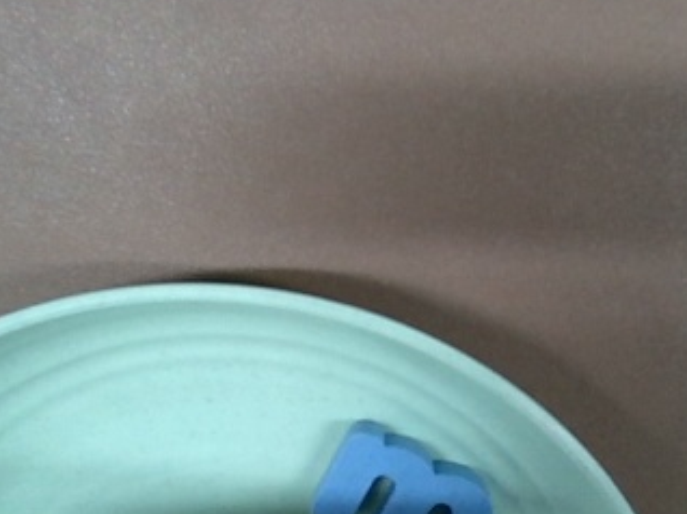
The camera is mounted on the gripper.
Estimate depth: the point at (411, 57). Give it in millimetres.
173mm
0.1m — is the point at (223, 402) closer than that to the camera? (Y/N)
N
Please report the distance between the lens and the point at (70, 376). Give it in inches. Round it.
7in
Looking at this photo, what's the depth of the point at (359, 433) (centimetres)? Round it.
17cm
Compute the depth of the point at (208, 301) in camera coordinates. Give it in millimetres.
155mm
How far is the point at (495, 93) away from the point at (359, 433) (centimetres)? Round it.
8cm
